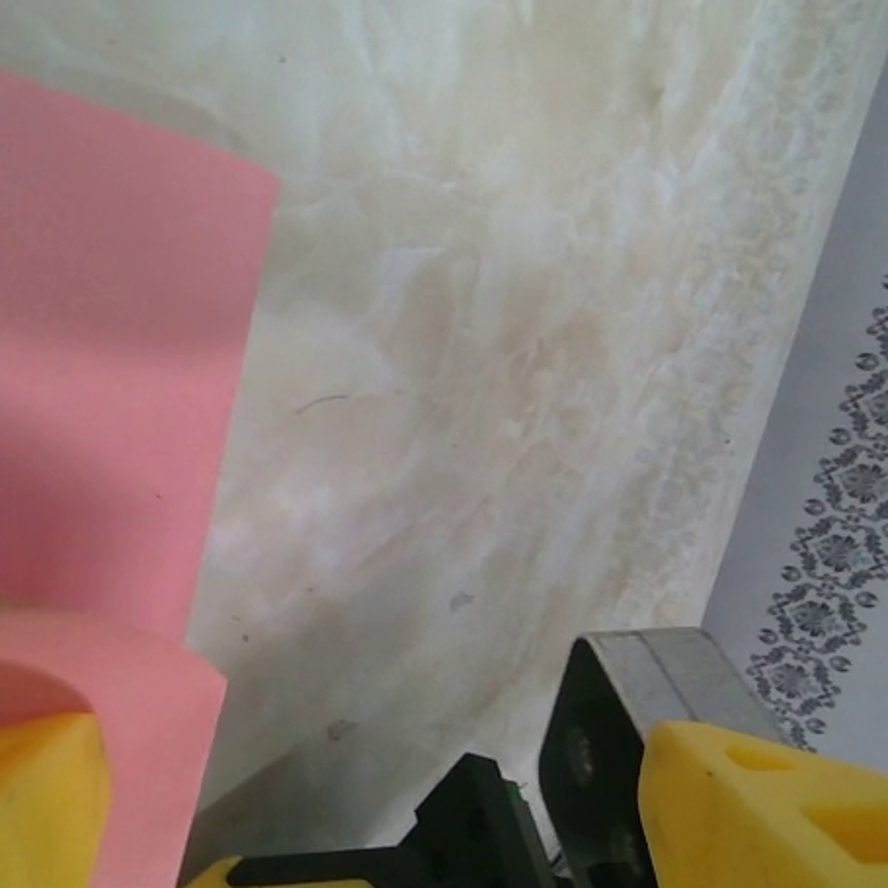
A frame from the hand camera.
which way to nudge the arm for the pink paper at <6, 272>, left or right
To center on the pink paper at <6, 272>, the arm must translate left.
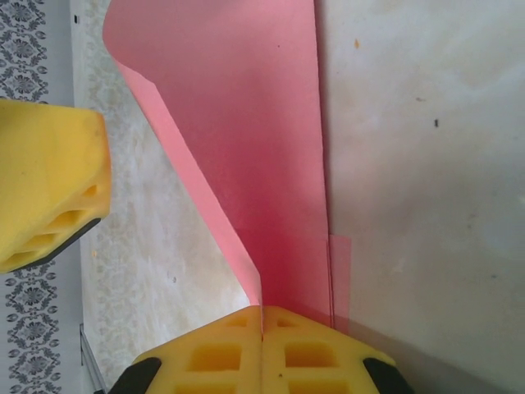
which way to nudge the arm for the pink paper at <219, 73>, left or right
To center on the pink paper at <219, 73>, the arm must translate left.
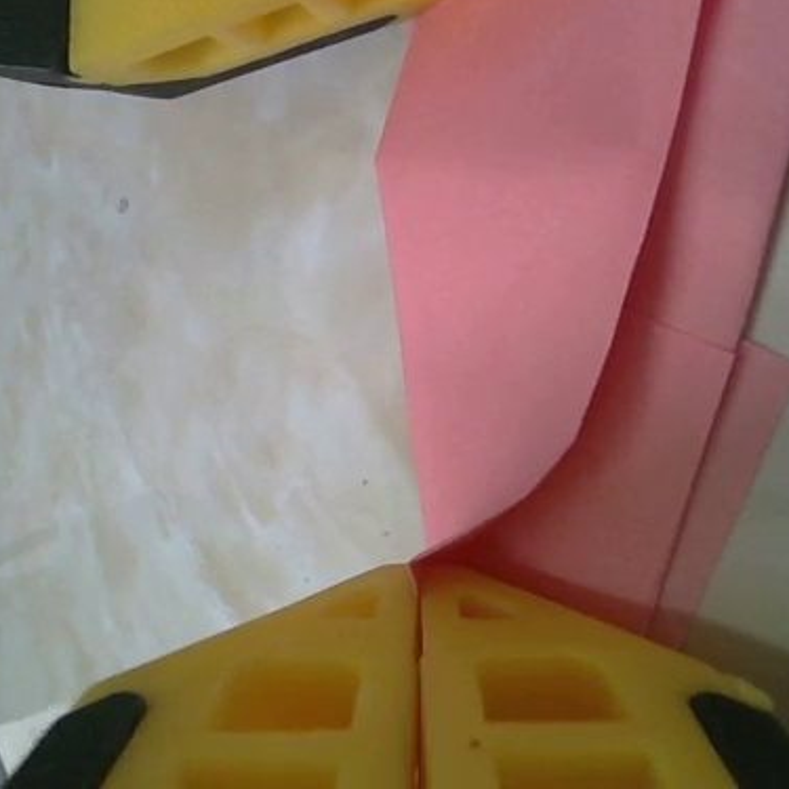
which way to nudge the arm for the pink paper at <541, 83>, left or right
To center on the pink paper at <541, 83>, the arm must translate right.
